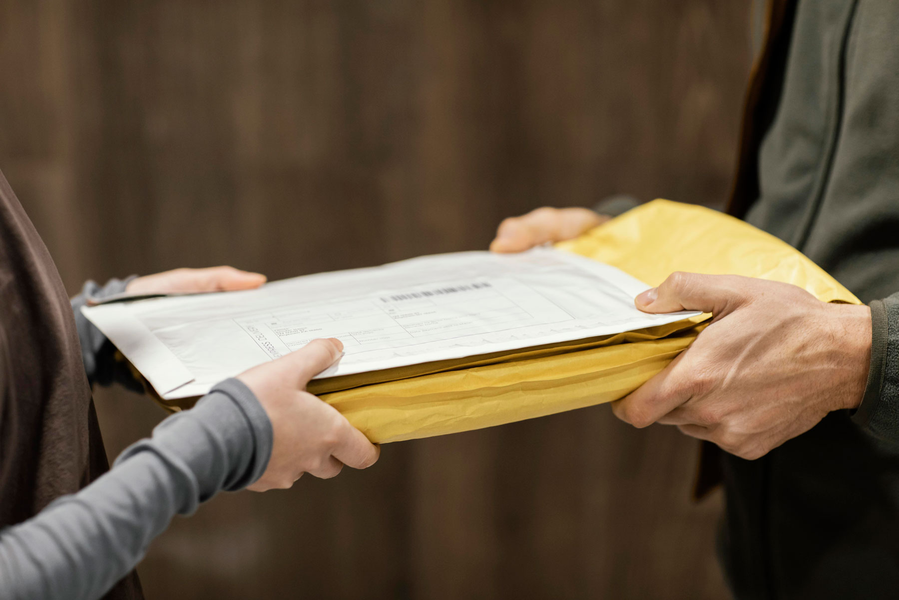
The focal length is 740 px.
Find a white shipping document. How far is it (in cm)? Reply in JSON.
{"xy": [378, 315], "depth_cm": 40.5}
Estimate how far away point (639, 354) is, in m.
0.389
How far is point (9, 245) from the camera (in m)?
0.335
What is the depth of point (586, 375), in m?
0.387
